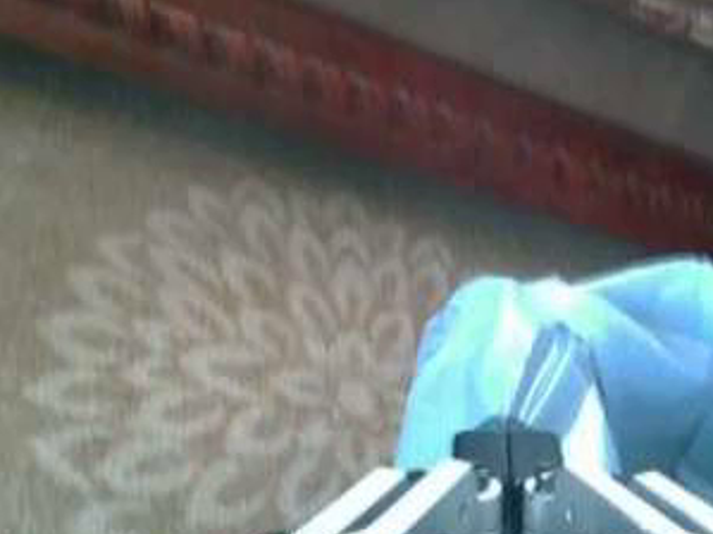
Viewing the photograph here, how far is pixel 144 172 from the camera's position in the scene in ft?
2.342

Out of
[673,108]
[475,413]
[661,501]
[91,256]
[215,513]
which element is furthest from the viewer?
[673,108]

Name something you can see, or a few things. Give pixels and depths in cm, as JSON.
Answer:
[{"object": "garbage bag", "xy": [695, 404], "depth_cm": 29.2}]

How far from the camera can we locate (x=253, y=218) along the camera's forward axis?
716mm

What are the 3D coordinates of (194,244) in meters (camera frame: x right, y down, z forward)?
(-0.132, -0.015, 0.672)

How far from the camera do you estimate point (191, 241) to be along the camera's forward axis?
2.210 ft

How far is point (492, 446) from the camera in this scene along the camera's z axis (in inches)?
7.29

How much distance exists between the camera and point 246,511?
0.523 m

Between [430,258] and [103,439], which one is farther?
[430,258]

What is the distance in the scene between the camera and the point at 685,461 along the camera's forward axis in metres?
0.298

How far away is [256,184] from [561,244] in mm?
357

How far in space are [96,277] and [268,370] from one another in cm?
13.9

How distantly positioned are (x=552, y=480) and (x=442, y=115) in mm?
533

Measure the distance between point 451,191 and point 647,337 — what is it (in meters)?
0.579

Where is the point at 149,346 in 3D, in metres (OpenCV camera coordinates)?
(-0.146, 0.042, 0.587)

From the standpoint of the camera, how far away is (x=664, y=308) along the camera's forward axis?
0.296m

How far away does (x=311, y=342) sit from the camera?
0.639m

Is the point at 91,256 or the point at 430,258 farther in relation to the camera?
the point at 430,258
